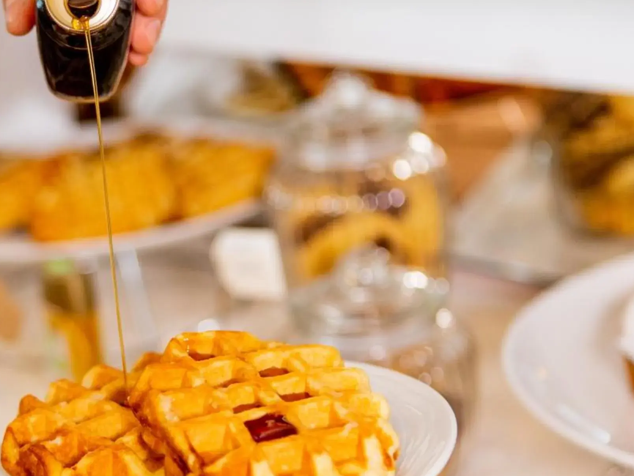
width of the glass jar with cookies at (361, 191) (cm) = 14.6
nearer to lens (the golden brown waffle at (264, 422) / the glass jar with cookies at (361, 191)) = golden brown waffle
